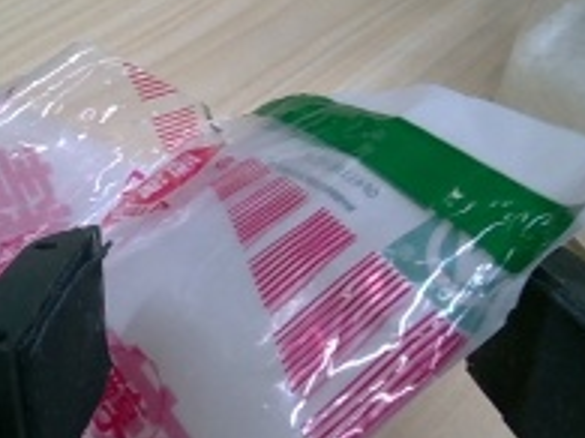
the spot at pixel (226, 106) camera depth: 204 mm
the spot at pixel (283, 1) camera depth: 240 mm
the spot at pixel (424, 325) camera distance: 93 mm
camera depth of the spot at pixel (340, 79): 216 mm
